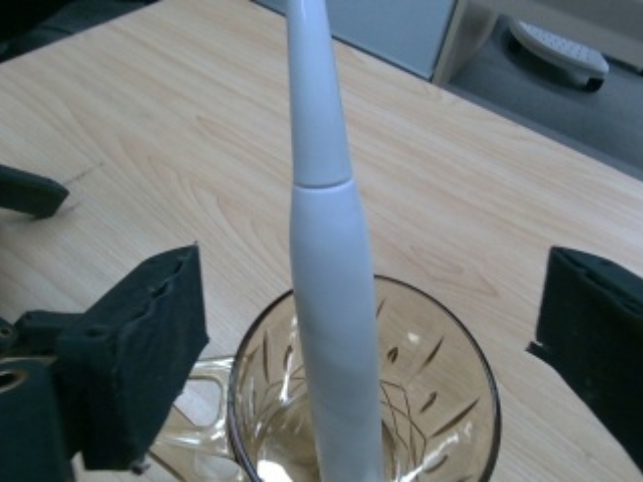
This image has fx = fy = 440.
pixel <408, 171> distance from viewpoint (inches): 13.0
closer: pixel <242, 161> or the white electric toothbrush near <328, 250>: white electric toothbrush near <328, 250>
pixel <286, 298> depth (from camera) (inches): 5.4
pixel <236, 292> depth value (inches): 10.0
true distance the white electric toothbrush near <328, 250> to pixel <408, 171> (inches): 9.2
